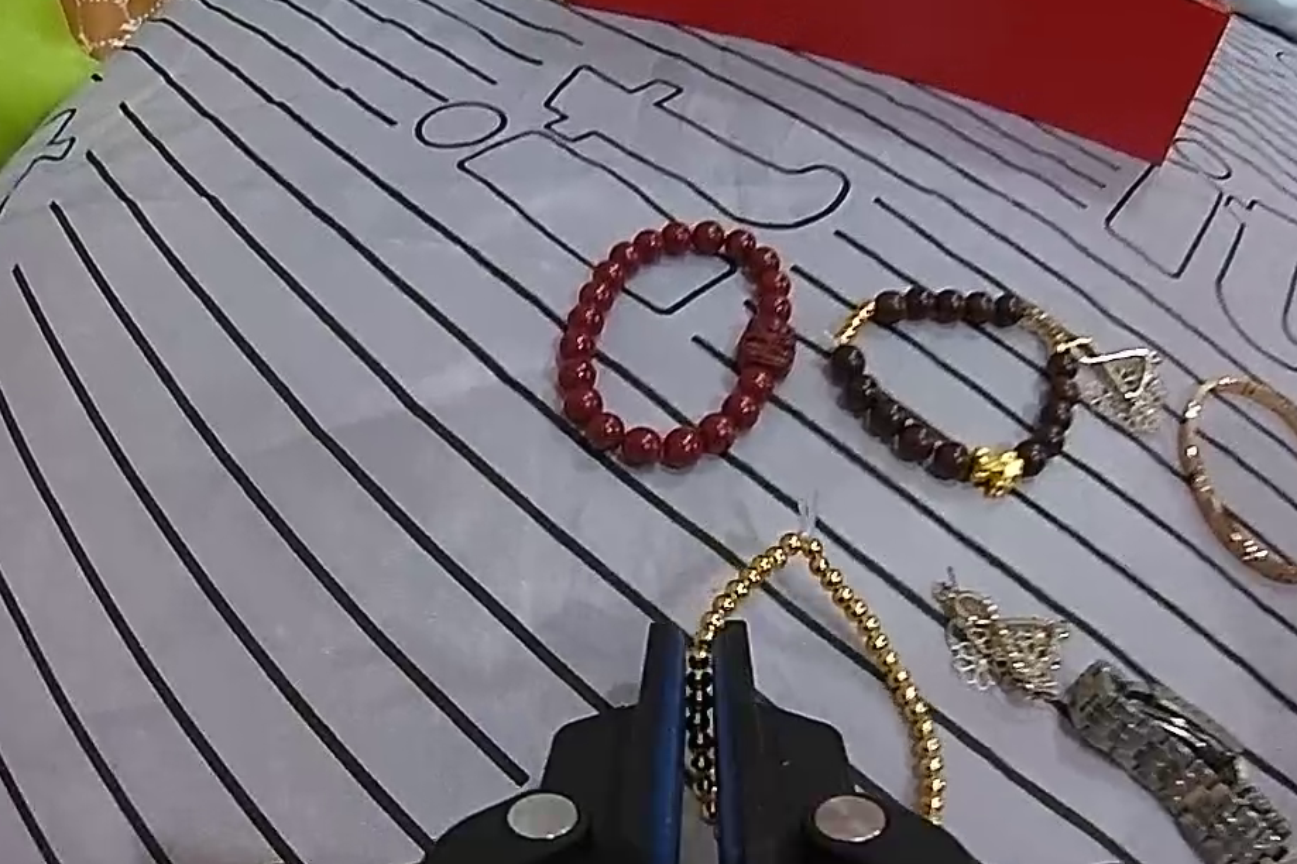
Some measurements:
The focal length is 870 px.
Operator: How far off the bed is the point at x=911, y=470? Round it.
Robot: About 0.00 m
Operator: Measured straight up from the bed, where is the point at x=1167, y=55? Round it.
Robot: About 0.04 m
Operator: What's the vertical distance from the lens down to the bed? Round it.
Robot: About 0.14 m
